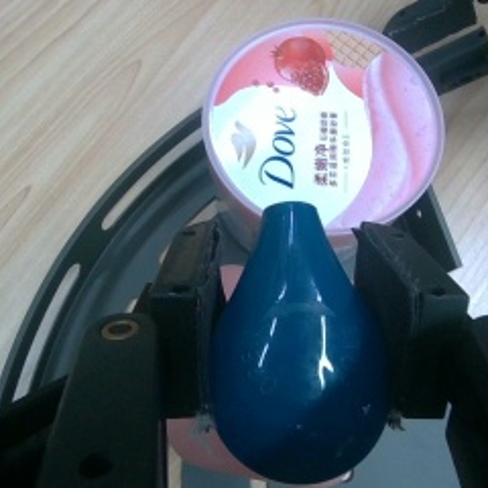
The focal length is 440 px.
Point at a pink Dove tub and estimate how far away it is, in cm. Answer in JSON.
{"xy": [324, 114], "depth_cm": 17.5}
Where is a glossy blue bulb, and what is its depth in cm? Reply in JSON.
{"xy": [297, 354], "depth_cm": 8.3}
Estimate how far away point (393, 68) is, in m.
0.181
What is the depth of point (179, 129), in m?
0.210
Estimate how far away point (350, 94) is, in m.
0.178
